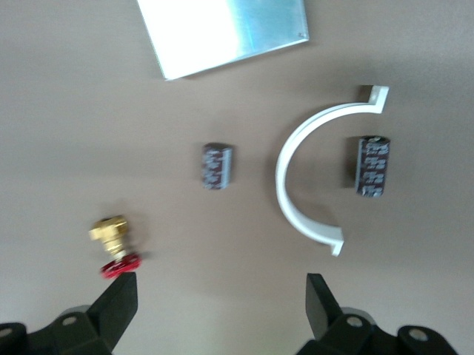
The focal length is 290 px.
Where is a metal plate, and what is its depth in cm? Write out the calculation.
Pixel: (198, 36)
Opposite edges: (151, 39), (307, 39)
Apparent size = 307 − 151 = 156 px
Physical size ≈ 13.5 cm
Distance from the camera = focal length × physical size ÷ apparent size = 290 × 13.5 ÷ 156 = 25.1 cm
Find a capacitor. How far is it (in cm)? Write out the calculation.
Pixel: (374, 147)
Opposite edges: (369, 197), (374, 136)
Apparent size = √((374 − 369)² + (197 − 136)²) = 61 px
Physical size ≈ 6.5 cm
Distance from the camera = focal length × physical size ÷ apparent size = 290 × 6.5 ÷ 61 = 30.9 cm
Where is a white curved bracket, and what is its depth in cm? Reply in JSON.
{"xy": [323, 233], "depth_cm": 34.4}
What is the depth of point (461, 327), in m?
0.418
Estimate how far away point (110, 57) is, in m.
0.295
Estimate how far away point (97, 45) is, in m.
0.290
